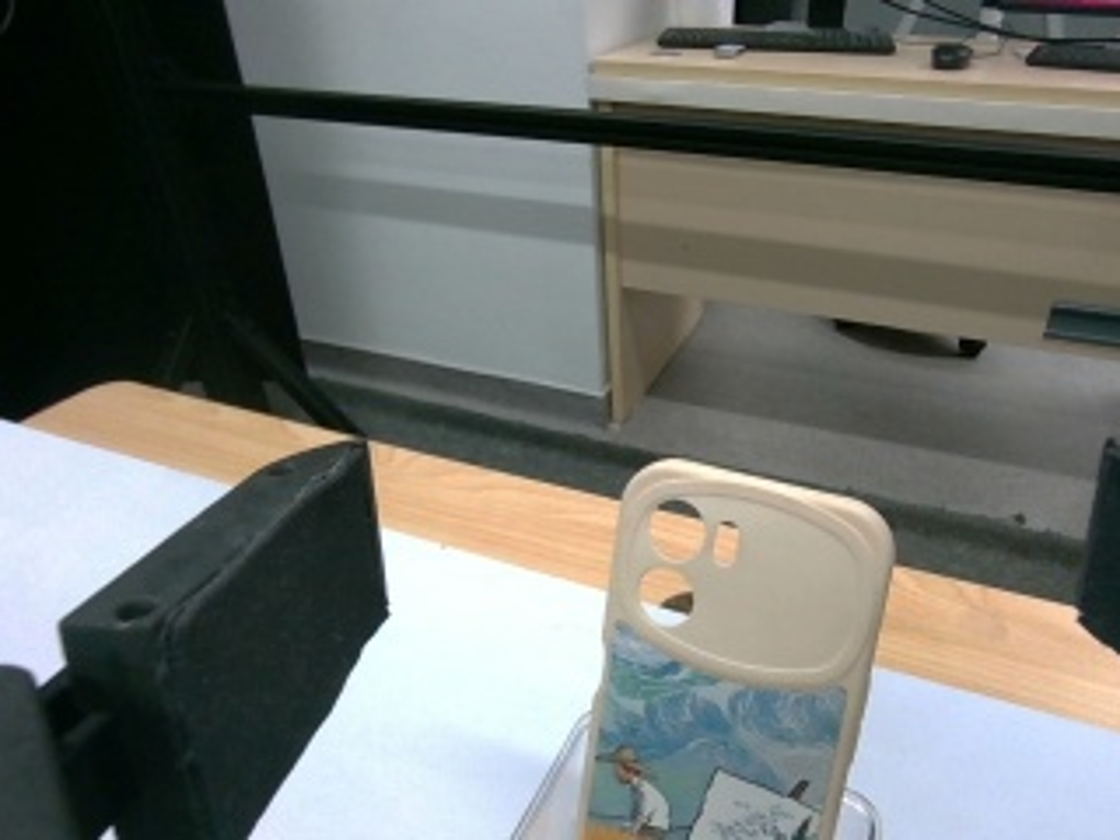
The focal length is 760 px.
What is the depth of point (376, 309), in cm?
176.8
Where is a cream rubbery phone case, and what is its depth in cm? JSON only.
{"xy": [729, 705], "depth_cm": 22.5}
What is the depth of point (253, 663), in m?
0.066
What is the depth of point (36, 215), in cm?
124.9
